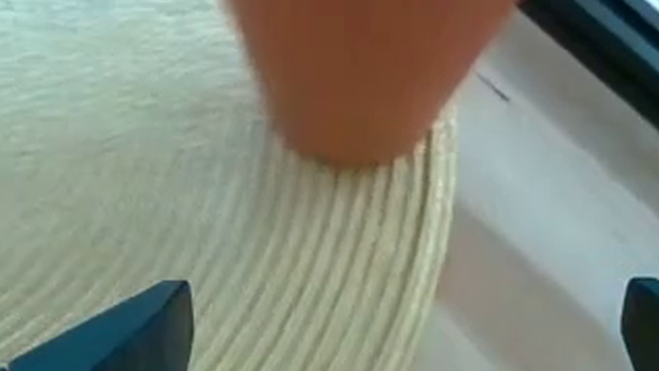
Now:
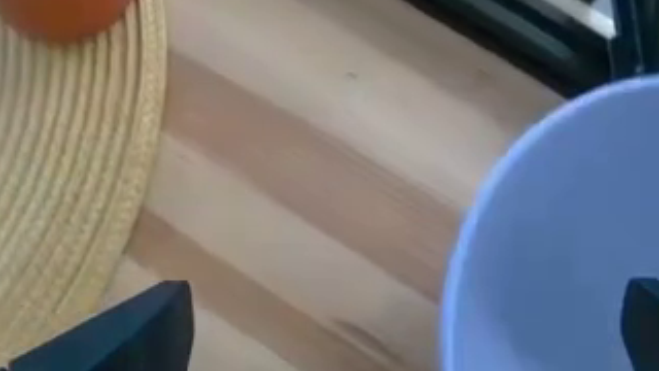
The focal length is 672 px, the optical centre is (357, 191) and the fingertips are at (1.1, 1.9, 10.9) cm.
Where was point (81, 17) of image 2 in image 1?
[369, 147]
